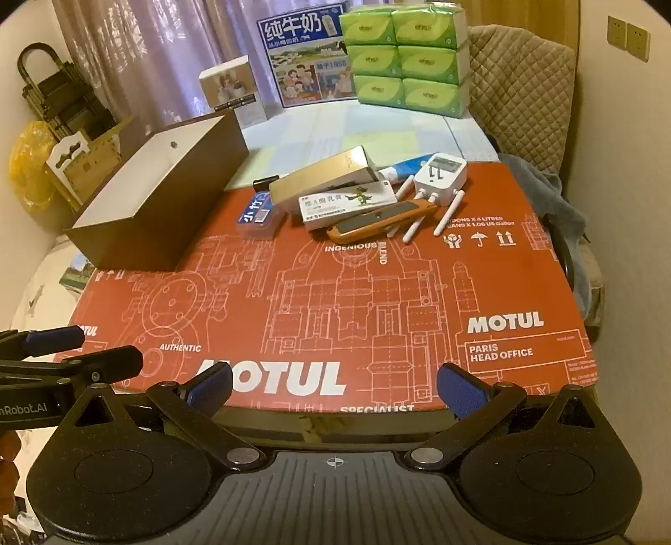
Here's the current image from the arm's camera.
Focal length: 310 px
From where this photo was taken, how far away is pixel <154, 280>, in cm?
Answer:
44.7 centimetres
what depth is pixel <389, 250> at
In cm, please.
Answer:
39.0 centimetres
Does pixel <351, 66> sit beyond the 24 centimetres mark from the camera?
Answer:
Yes
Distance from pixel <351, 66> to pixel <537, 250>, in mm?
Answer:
591 millimetres
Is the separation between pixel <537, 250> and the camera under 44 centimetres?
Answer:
Yes
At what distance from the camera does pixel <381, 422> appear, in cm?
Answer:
27.8 centimetres
